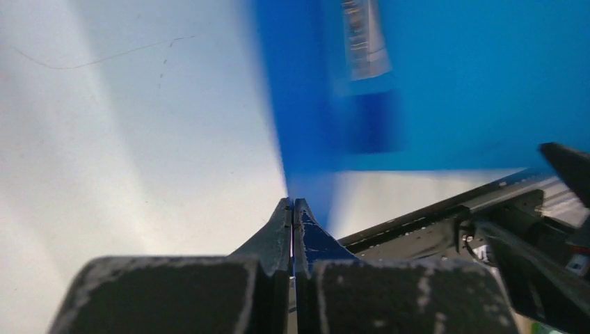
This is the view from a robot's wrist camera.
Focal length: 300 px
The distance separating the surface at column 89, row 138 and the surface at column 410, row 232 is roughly forty-seven centimetres.
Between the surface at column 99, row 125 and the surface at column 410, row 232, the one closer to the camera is the surface at column 99, row 125.
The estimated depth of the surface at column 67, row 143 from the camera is thirty-one centimetres.
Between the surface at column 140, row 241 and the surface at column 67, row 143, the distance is fourteen centimetres.
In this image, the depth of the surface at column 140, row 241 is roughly thirty-six centimetres.
